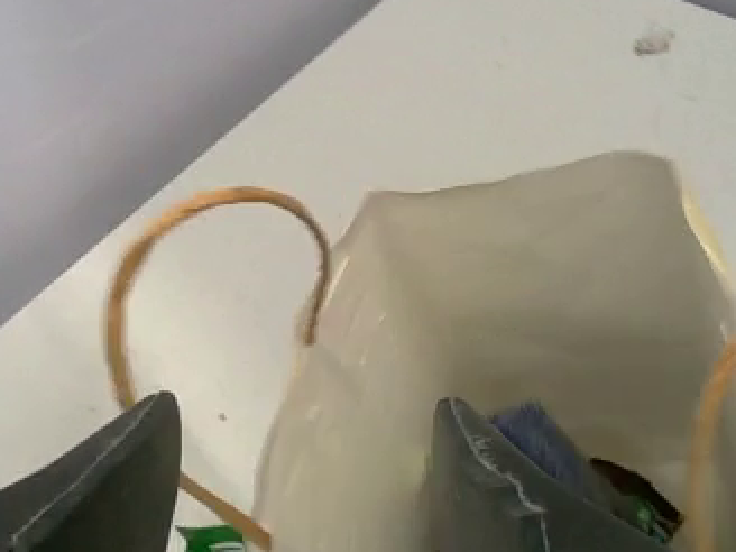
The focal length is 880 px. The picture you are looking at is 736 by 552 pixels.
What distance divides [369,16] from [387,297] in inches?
22.66

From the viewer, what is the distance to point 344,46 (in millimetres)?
842

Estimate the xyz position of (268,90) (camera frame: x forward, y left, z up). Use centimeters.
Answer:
(88.3, 10.0, 18.3)

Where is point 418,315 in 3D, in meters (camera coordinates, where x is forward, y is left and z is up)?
(0.364, -0.021, -0.017)

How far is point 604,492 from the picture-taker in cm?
40.3

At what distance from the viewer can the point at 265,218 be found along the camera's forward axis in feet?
2.429

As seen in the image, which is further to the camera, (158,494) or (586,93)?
(586,93)

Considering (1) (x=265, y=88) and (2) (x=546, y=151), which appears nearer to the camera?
(2) (x=546, y=151)

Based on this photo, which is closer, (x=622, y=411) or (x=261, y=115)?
(x=622, y=411)

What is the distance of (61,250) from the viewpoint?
823 millimetres

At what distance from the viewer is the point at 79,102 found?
0.765 m

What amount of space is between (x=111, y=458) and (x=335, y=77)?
739 mm

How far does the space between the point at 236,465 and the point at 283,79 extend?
1.427ft

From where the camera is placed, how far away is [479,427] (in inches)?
5.04

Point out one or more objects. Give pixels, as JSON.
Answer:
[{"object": "thin string loop handles", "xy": [212, 252]}]

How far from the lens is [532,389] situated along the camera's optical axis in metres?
0.429

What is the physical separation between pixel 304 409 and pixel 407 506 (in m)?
0.081

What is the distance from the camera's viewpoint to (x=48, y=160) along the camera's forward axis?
774 mm
